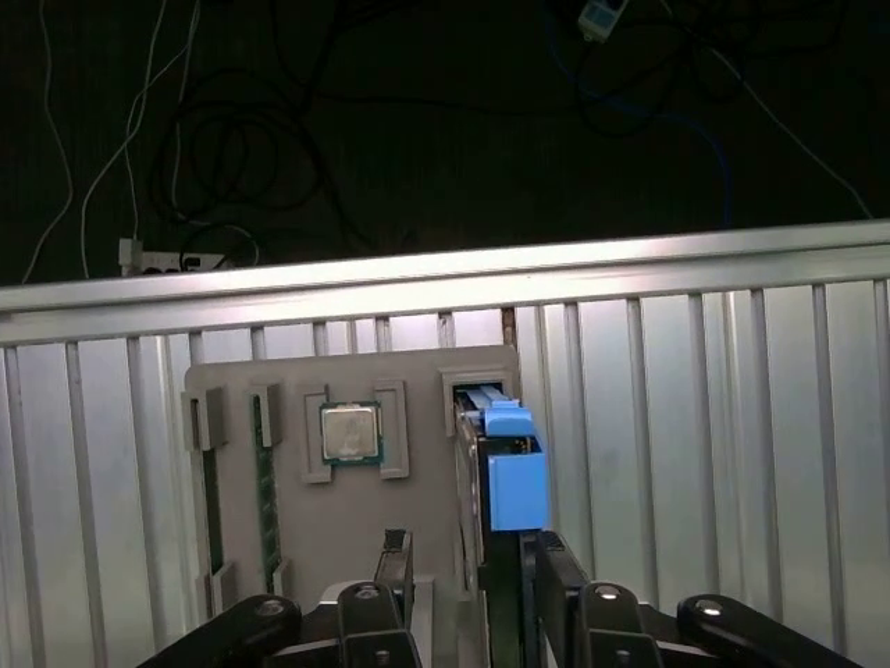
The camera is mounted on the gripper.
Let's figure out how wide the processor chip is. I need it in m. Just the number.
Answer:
0.037
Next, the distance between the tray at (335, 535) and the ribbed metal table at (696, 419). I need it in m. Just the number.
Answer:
0.240
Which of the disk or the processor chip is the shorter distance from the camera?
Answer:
disk
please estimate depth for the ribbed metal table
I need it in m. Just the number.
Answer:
0.350
